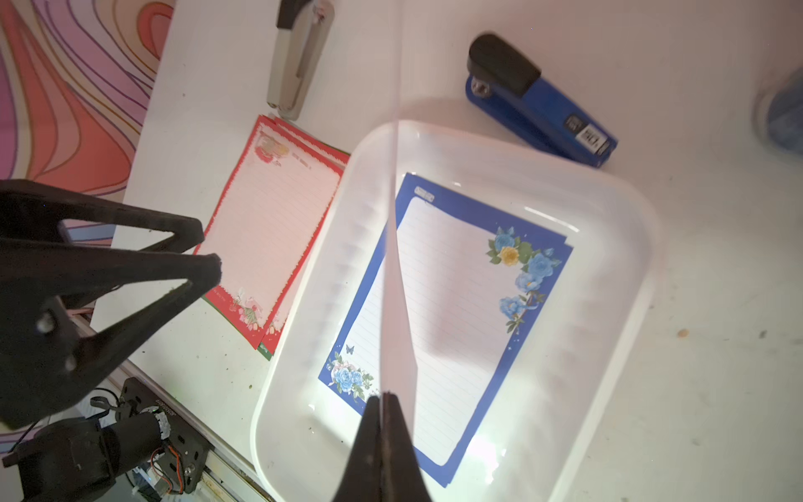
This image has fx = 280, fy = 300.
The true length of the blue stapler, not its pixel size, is 14.5cm.
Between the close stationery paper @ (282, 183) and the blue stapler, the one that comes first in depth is the blue stapler.
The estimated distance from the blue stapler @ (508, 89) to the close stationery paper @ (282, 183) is 29.2cm.
